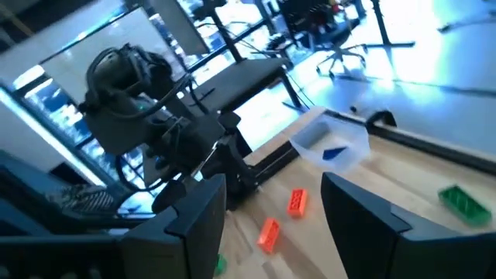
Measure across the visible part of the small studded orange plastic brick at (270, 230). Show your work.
Real size ~ 6.7 cm
Edges: (263, 250), (274, 219)
Size in the image = sqrt((274 - 263)**2 + (250 - 219)**2) = 33 px
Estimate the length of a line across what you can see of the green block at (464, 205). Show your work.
Real size ~ 3.6 cm
Edges: (457, 215), (471, 197)
Size in the image = sqrt((471 - 457)**2 + (215 - 197)**2) = 23 px
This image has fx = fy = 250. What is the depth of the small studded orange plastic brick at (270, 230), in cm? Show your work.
Distance = focal length * real size / size in the image = 250 * 6.7 / 33 = 50.8 cm
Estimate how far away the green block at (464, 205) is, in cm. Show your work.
Distance = focal length * real size / size in the image = 250 * 3.6 / 23 = 39.1 cm
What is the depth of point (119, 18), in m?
2.925
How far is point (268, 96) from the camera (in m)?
3.584
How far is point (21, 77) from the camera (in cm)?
290.4
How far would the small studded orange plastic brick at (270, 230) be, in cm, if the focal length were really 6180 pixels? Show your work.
Distance = focal length * real size / size in the image = 6180 * 6.7 / 33 = 1254.7 cm
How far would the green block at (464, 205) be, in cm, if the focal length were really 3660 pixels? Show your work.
Distance = focal length * real size / size in the image = 3660 * 3.6 / 23 = 572.9 cm
